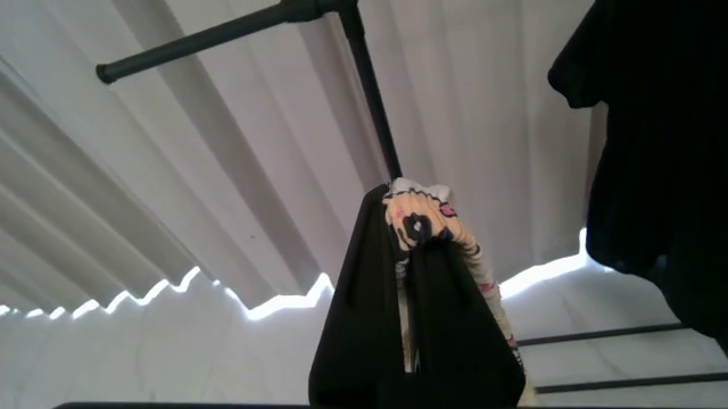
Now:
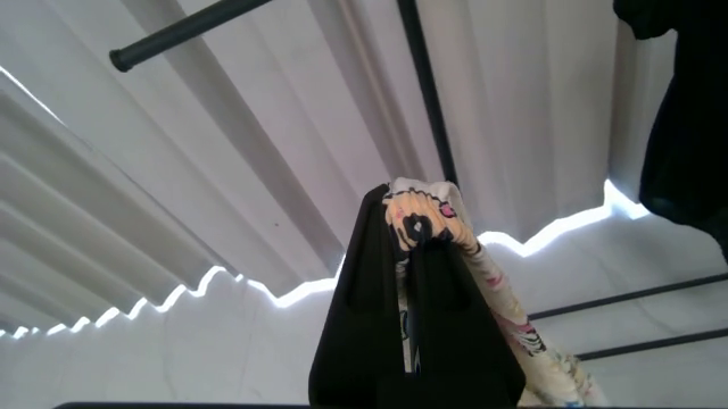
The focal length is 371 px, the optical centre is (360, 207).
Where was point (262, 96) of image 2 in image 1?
[246, 114]
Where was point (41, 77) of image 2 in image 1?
[42, 76]
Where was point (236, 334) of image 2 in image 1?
[205, 340]
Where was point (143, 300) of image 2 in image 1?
[124, 293]
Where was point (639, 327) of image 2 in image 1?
[598, 380]
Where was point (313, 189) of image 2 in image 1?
[292, 206]
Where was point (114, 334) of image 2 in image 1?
[90, 327]
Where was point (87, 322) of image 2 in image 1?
[64, 311]
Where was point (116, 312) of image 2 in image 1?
[94, 305]
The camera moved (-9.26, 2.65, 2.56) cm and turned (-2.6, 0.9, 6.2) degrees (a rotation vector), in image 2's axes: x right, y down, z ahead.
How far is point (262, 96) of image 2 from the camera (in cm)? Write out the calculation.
In image 1: (246, 114)
Lens distortion: small
Corrected for the turn = (246, 114) rotated by (2.6, -0.9, -6.2) degrees = (228, 109)
Disparity in x = 228 - 262 = -34 px
Pixels from centre = 228 - 360 = -132 px
Depth = (focal length * move right - pixels from centre * move ahead) / disparity = (371 * (-9.26) - (-132) * 2.56) / (-34) = (-3435.46 - (-337.92)) / (-34) = -3097.54 / (-34) = 91.1 cm
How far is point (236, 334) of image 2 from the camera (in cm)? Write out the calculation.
In image 1: (205, 340)
Lens distortion: small
Corrected for the turn = (205, 340) rotated by (2.6, -0.9, -6.2) degrees = (215, 338)
Disparity in x = 215 - 236 = -21 px
Pixels from centre = 215 - 360 = -145 px
Depth = (focal length * move right - pixels from centre * move ahead) / disparity = (371 * (-9.26) - (-145) * 2.56) / (-21) = (-3435.46 - (-371.2)) / (-21) = -3064.26 / (-21) = 145.9 cm
